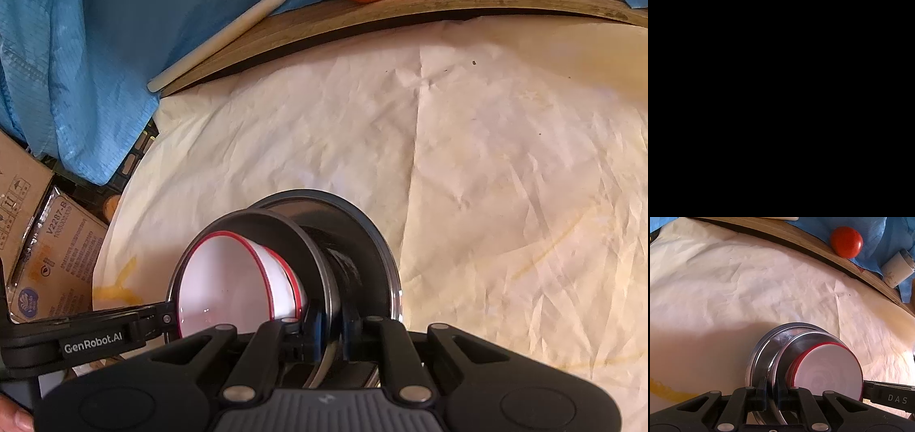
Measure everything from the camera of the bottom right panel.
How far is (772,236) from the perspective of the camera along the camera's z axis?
29.9 centimetres

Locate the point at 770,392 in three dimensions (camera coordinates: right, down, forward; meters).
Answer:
(-0.010, 0.059, 0.132)

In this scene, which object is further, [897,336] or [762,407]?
[897,336]

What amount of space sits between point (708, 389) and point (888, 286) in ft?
1.52

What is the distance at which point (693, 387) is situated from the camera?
0.499 feet

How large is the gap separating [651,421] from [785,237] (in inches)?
12.57

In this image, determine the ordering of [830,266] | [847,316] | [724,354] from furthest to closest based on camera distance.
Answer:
[830,266] > [847,316] > [724,354]

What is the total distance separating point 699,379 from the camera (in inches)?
6.31

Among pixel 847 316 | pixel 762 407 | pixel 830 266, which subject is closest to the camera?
pixel 762 407

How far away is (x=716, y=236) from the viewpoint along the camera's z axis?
28.2 cm

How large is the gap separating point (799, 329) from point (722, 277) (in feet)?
0.51

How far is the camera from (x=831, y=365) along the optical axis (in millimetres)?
154

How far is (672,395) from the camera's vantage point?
13.7cm

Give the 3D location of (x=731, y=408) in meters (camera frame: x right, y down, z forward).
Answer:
(-0.025, 0.041, 0.068)

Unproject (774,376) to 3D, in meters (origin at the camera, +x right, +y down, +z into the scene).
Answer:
(-0.007, 0.047, 0.138)

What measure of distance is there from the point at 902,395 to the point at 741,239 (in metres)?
0.37

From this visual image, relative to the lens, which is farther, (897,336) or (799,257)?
(897,336)

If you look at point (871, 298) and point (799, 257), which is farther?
point (871, 298)

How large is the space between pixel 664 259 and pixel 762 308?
19.9cm

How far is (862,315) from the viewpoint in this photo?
0.35 m

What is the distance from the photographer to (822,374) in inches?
5.87

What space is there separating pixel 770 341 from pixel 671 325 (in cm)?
13.0

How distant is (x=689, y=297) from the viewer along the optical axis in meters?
0.20
